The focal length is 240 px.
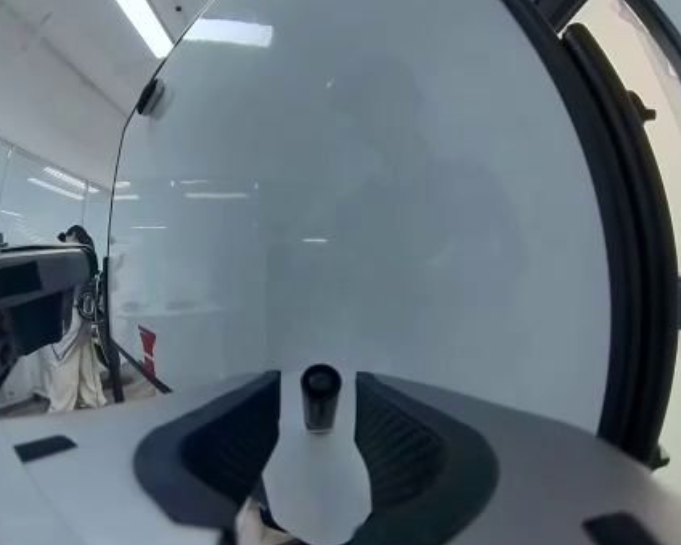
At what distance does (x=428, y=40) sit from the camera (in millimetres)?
132

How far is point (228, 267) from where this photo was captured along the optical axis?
24.5cm

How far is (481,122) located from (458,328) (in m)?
0.124

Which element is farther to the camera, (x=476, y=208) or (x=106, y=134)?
(x=106, y=134)

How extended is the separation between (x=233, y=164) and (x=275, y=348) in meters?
0.207

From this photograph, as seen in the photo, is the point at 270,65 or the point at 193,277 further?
the point at 193,277

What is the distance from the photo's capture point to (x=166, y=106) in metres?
0.406

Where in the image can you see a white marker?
(320,463)

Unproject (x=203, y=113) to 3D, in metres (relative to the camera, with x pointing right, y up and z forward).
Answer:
(-0.212, 0.250, 0.296)

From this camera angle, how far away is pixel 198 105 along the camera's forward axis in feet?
1.009

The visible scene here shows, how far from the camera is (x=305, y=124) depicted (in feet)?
0.625

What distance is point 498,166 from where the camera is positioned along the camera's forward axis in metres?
0.120

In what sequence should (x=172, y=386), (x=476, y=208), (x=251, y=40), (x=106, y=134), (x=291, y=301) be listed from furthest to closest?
(x=106, y=134), (x=172, y=386), (x=251, y=40), (x=291, y=301), (x=476, y=208)

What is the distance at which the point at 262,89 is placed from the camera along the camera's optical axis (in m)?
0.223

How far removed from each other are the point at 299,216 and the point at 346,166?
0.056m

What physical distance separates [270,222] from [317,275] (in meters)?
0.072

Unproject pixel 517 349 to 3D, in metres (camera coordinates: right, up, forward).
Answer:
(0.098, -0.043, 0.118)

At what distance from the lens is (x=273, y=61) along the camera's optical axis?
0.214 m
